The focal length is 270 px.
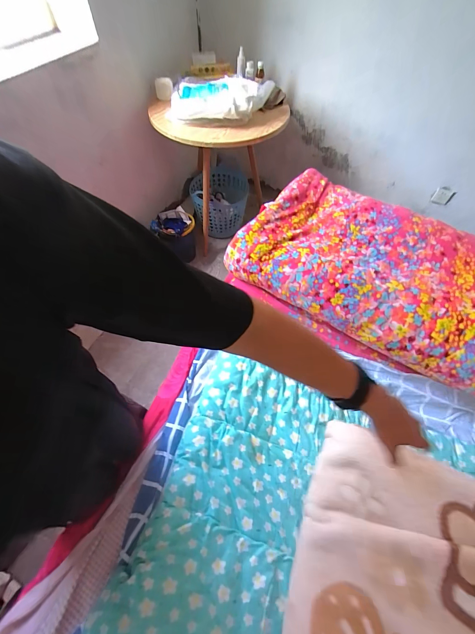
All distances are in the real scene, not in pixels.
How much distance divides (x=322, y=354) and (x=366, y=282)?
0.593 meters

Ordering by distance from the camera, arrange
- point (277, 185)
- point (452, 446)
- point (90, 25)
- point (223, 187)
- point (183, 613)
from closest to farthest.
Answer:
point (183, 613) < point (452, 446) < point (90, 25) < point (223, 187) < point (277, 185)

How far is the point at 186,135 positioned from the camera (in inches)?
45.10

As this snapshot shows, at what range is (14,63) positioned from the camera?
1.062 m

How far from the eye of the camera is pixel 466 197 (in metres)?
1.536

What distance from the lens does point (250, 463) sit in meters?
0.720

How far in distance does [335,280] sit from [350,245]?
0.179 meters

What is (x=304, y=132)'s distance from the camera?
5.182ft

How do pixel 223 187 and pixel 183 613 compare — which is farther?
pixel 223 187

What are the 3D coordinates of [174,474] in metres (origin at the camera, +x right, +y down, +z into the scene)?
(-0.160, 0.400, 0.699)

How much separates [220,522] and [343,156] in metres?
1.838

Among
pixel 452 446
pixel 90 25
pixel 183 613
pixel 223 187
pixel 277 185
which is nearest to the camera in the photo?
pixel 183 613

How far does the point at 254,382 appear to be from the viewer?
81.9 cm

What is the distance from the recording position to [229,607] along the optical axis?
0.576m

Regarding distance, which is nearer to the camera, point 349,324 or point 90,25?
point 349,324

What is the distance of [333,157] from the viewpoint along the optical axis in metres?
1.624

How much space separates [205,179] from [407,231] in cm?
97.9

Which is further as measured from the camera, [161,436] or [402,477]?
[161,436]

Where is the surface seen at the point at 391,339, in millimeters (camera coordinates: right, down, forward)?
(446, 65, 794)

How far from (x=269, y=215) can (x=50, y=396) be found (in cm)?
80.5

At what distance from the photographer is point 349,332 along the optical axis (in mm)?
860

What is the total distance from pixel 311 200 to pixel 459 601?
109.1cm

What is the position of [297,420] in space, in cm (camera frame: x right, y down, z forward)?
(17.2, 29.6, 78.8)
